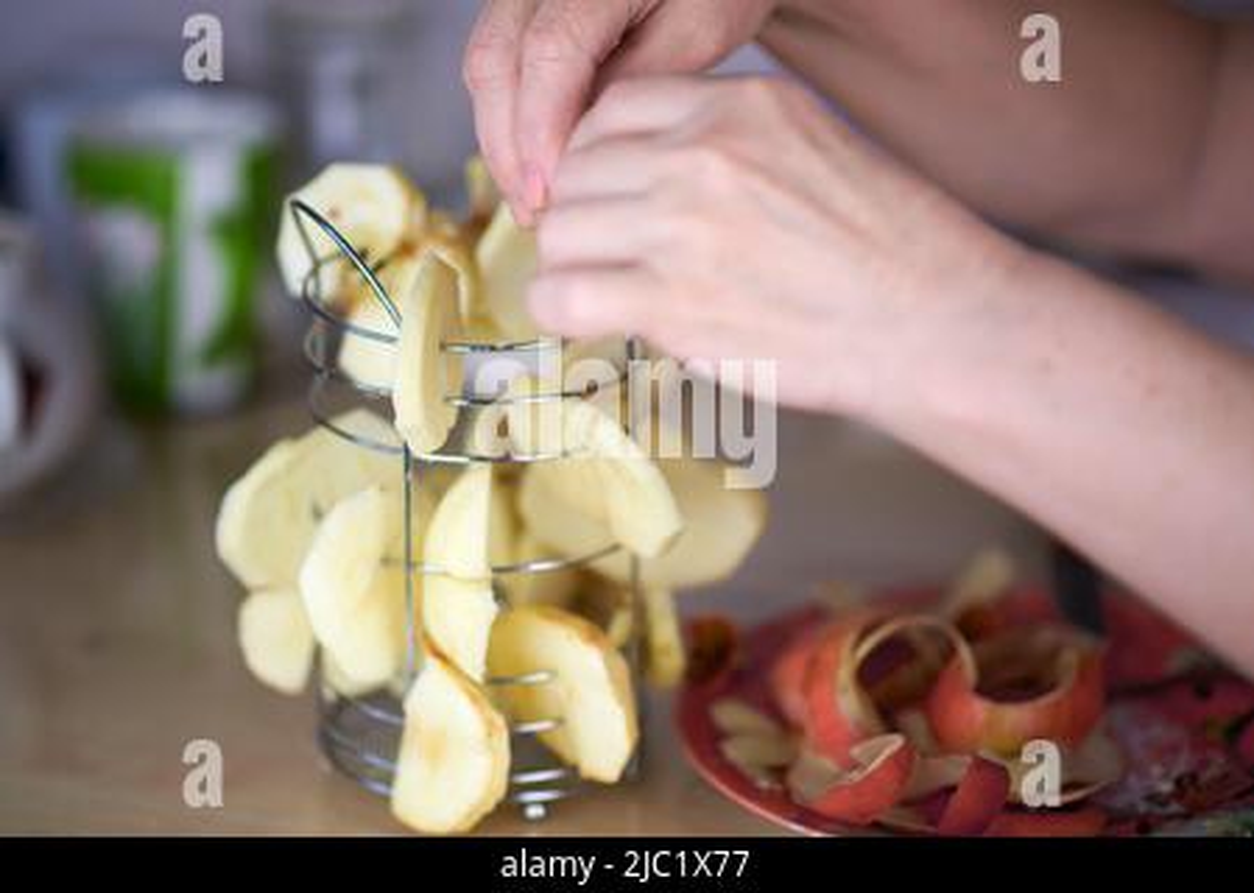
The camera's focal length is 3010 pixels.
The maximum extent of the metal spiral rack located at (384, 710) is roughly 6.5 inches.
The metal spiral rack located at (384, 710) measures 3.9 inches across.
Physically, the green container is about 4.3 inches in length.
